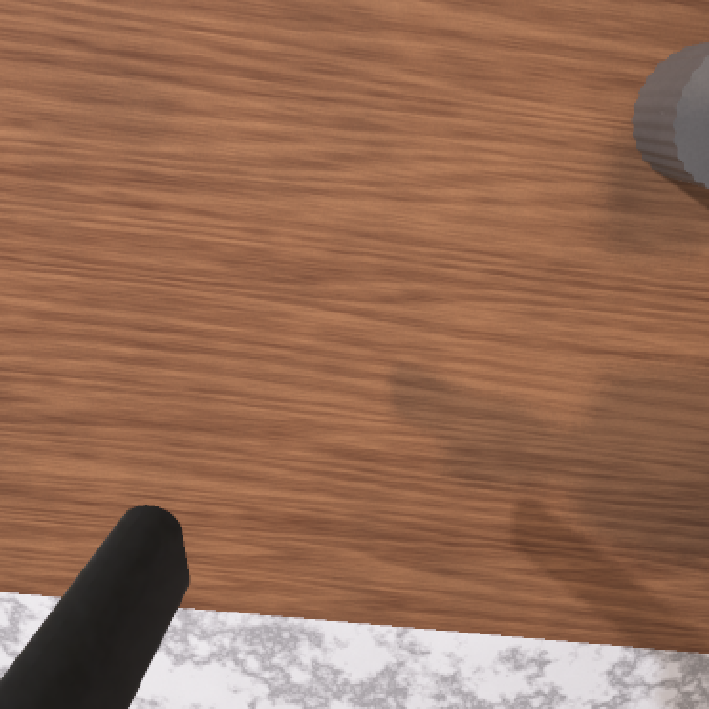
(1) Work out how far pixel (526, 6) is from the camera's viewpoint.
A: 95 mm B: 177 mm C: 614 mm D: 329 mm
Solution: B
(2) Please tell me the depth of pixel (673, 643) as seen from the camera.
A: 252 mm B: 358 mm
Solution: A
(3) How far off is pixel (526, 6) from pixel (442, 549)?
A: 361 mm B: 182 mm
Solution: B
(4) Estimate depth: pixel (574, 612).
A: 469 mm B: 250 mm C: 880 mm D: 1652 mm
Solution: B
